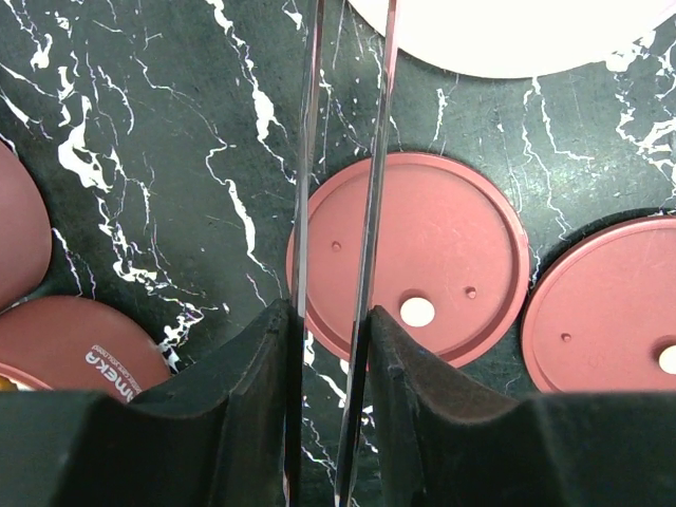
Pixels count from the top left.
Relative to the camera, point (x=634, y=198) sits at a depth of twenty-six centimetres.
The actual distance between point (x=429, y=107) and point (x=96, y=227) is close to twenty-three centimetres.
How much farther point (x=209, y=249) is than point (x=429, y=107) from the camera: five centimetres.
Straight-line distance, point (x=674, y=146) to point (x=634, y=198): three centimetres.
